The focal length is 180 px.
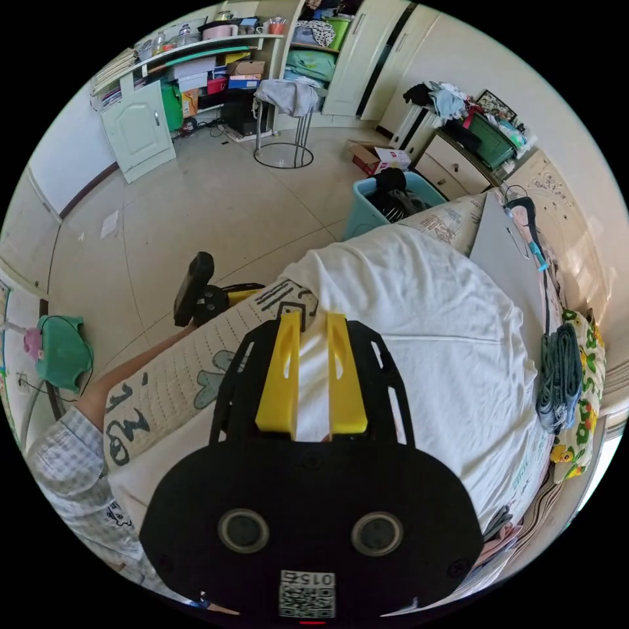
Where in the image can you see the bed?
(170, 386)

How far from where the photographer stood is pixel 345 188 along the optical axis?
111.2cm

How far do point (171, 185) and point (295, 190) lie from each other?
36.62 inches

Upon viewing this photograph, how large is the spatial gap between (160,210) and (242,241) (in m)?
0.69

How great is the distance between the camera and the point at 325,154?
3.979 ft

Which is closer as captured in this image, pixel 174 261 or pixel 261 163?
pixel 174 261

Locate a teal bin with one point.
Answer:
(363,210)

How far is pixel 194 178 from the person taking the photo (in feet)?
3.06

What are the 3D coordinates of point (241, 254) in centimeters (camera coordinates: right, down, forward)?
(-34.9, -31.9, 85.0)

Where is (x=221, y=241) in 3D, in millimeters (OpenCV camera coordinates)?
(-470, -403, 851)

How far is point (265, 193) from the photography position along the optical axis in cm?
97.8

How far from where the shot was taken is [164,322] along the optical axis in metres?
0.70

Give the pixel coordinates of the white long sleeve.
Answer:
(419, 341)

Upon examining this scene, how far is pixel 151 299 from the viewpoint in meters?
0.71

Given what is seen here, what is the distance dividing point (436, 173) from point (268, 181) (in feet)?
4.85

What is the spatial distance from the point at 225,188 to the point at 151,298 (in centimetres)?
81.8

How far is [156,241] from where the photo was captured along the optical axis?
0.78m

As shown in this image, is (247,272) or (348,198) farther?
(348,198)

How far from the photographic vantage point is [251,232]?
2.921ft
